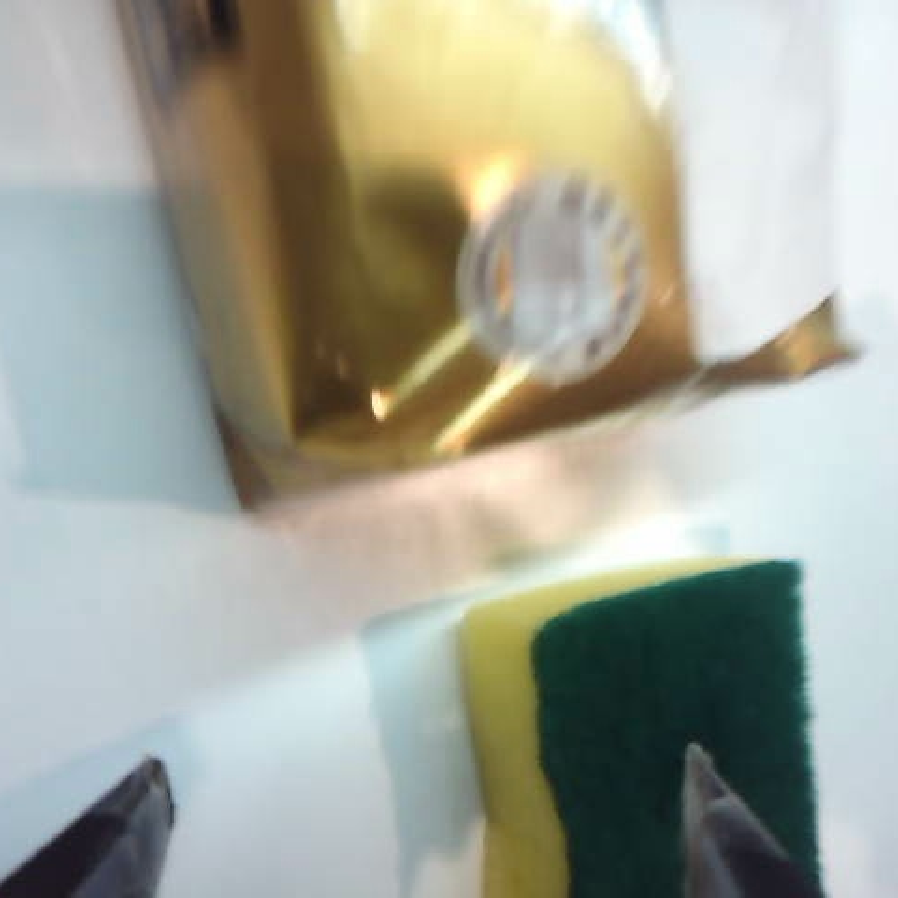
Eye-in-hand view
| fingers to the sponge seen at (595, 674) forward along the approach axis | 4.8 cm |
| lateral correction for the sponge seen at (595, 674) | right |
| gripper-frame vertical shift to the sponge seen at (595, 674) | down: 2.9 cm |
